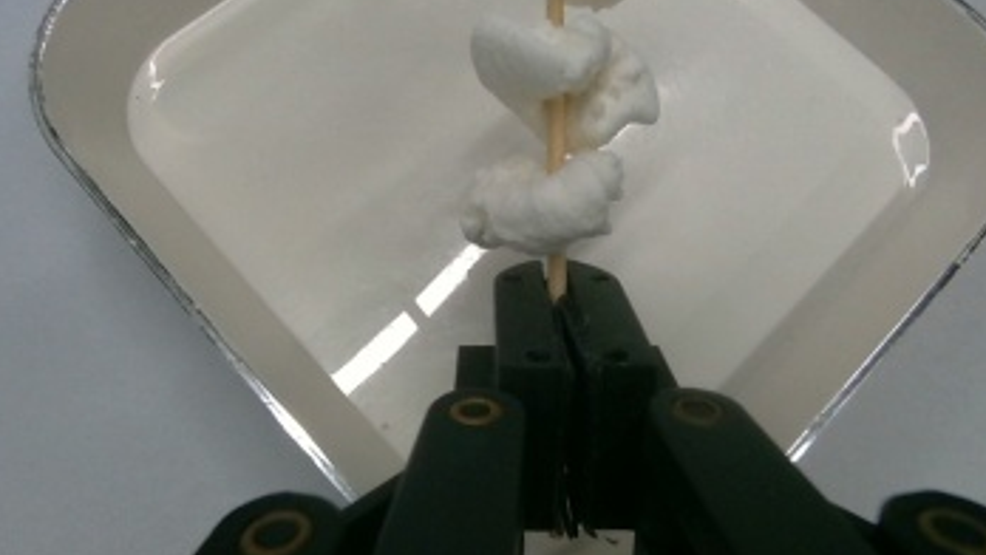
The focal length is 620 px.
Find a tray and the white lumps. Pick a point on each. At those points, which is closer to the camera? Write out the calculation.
Tray: pixel (171, 120), depth ≈ 12.5 cm
White lumps: pixel (545, 199), depth ≈ 8.7 cm
Comparison: 8.7 < 12.5
Closer to the camera: white lumps
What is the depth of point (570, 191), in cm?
8.6
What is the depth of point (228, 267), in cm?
11.6
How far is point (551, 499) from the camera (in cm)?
7.9
